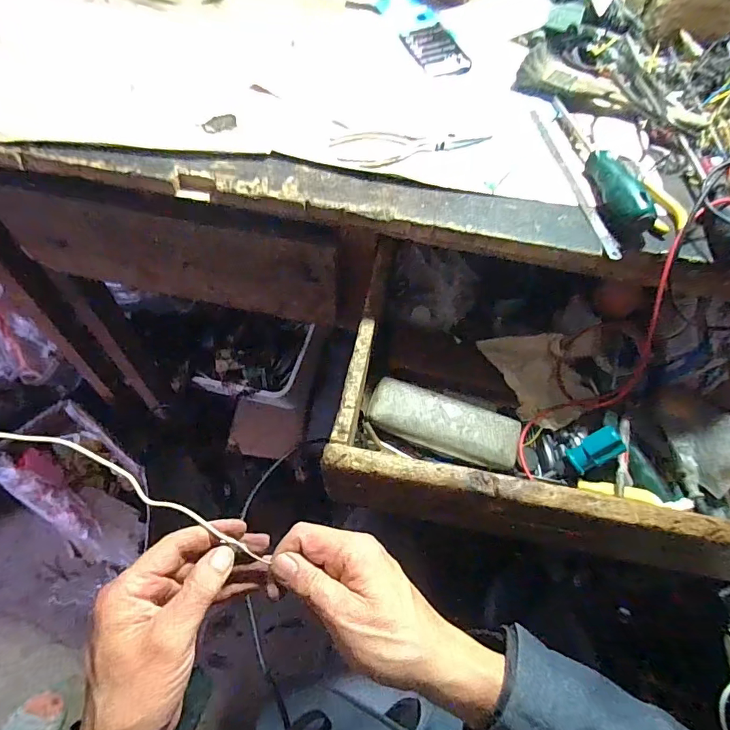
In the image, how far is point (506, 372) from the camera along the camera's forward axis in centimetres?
47.7

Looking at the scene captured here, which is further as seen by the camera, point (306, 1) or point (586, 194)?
point (306, 1)

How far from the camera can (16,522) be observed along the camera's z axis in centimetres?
98.3

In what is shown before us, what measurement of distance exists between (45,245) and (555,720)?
2.272ft

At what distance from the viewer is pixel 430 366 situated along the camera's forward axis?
1.644 ft

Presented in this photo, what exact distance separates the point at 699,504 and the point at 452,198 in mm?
362

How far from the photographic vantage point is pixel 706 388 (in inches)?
18.22

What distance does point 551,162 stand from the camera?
42.1 centimetres

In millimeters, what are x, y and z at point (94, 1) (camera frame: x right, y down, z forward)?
(-331, -446, 551)

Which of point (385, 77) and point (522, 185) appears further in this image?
point (385, 77)

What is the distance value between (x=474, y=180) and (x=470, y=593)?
75.3 cm

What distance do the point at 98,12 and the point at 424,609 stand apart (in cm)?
72.6

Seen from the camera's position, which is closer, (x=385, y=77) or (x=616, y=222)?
(x=616, y=222)

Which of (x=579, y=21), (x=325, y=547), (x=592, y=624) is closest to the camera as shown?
(x=325, y=547)

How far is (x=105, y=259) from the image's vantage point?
55.4 cm

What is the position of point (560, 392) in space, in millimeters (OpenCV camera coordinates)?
(213, 30, 486)

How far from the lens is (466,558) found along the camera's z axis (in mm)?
854

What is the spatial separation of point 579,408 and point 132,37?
0.643 metres

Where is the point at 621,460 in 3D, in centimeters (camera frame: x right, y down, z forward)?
(24.7, 9.2, 42.9)

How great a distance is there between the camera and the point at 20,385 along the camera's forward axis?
100.7 cm

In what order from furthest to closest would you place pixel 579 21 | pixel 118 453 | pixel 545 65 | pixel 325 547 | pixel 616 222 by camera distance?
pixel 118 453
pixel 579 21
pixel 545 65
pixel 616 222
pixel 325 547

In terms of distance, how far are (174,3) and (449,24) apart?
0.337 meters

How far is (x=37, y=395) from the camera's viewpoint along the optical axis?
3.356ft
